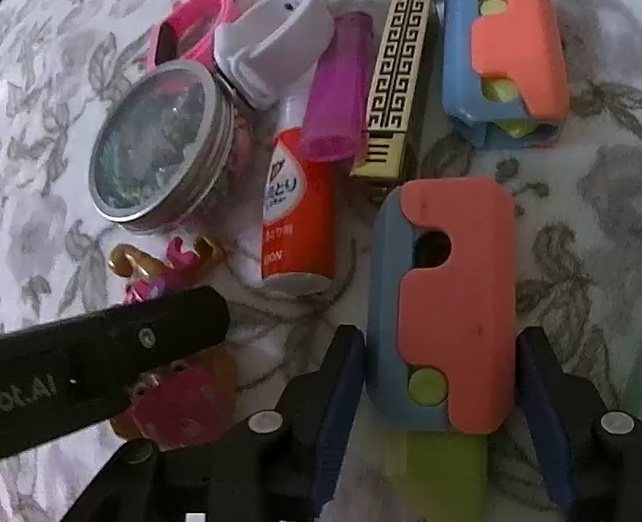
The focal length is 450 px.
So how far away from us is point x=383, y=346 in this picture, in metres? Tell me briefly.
Along the camera's viewing axis, point x=383, y=346 is 0.116 m out.

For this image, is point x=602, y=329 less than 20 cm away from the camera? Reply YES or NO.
YES

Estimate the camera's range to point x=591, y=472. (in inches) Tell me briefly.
The distance between the lens and point x=591, y=472 is 2.5 in.

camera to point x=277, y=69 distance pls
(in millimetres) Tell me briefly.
The estimated depth of point x=277, y=69 from the camera is 149 mm.

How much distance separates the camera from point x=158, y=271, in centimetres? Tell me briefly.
Measured from the camera, point x=158, y=271 is 15.4 cm away.

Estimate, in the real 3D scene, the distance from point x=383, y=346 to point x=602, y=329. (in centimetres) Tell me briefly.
The direct distance between point x=383, y=346 and point x=602, y=329 works out to 6.4 cm.

